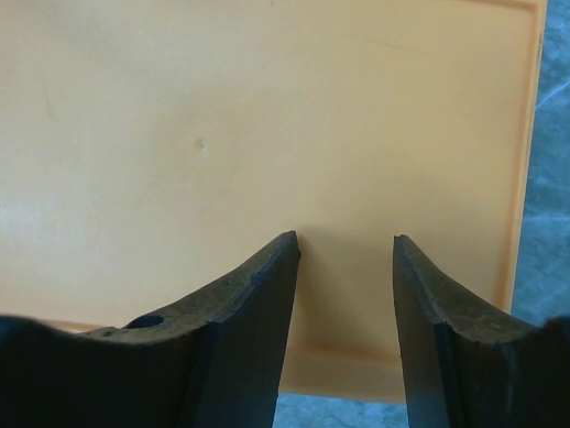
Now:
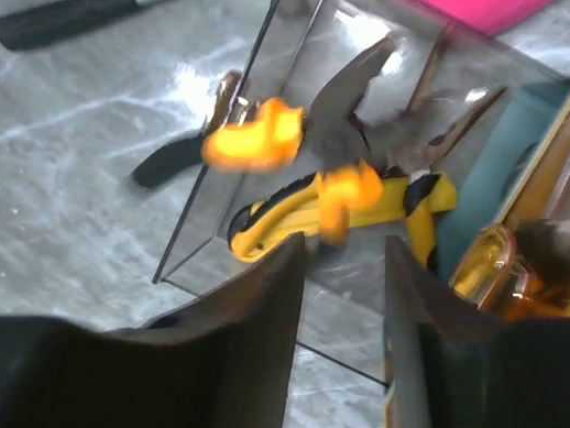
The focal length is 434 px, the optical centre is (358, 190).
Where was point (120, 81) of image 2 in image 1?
out of view
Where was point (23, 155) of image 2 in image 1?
out of view
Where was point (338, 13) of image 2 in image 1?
out of view
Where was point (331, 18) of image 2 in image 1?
out of view
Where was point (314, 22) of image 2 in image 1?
out of view
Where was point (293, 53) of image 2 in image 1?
out of view
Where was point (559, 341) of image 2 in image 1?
on the gripper
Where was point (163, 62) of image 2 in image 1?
out of view
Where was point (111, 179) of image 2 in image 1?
out of view
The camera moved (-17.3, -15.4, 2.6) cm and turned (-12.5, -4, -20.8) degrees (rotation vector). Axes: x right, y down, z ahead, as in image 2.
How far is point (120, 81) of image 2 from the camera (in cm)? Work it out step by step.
In image 1: out of view, so can't triangulate
Depth ≈ 24.3 cm
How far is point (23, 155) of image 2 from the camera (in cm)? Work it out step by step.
In image 1: out of view, so can't triangulate
Depth ≈ 25.4 cm
